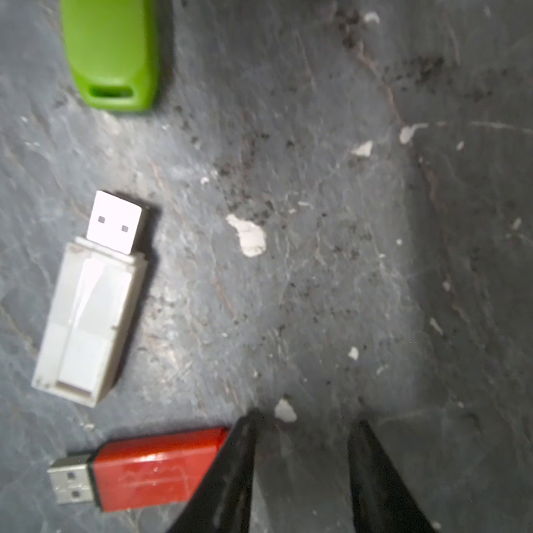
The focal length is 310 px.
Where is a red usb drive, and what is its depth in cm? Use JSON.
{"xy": [142, 471], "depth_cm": 9.2}
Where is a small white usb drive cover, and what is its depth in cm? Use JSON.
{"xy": [101, 270], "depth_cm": 8.2}
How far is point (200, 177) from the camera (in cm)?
8.6
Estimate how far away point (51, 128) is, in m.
0.082
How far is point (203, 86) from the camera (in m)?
0.082
